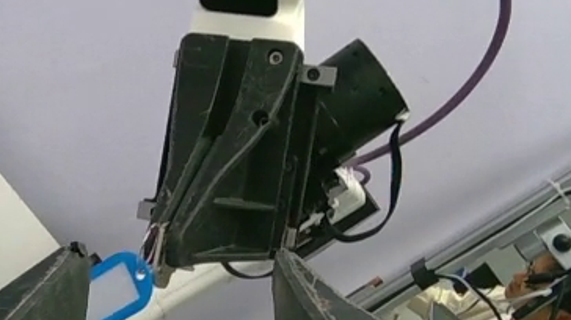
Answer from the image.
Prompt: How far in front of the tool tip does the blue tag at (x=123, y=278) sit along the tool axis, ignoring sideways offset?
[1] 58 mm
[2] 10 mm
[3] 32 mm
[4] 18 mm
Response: [3]

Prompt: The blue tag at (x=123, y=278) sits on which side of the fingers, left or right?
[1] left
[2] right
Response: [1]

